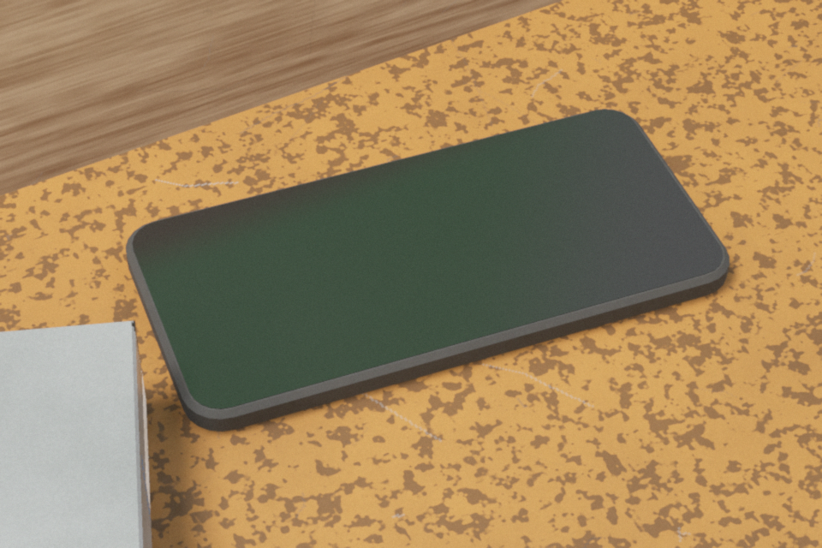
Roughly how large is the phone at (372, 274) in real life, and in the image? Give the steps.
Physical size ≈ 15.4 cm
Edge pixels: (155, 336), (683, 187)
Size in the image = sqrt((683 - 155)^2 + (336 - 187)^2) = 549 px
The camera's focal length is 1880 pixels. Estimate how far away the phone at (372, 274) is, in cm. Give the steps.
Depth = focal length * physical size / size in the image = 1880 * 15.4 / 549 = 52.7 cm
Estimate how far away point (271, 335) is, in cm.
48.9
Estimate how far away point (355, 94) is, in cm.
56.7
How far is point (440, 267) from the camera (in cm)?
50.6
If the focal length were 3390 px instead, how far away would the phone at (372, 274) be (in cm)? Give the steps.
Depth = focal length * physical size / size in the image = 3390 * 15.4 / 549 = 95.1 cm
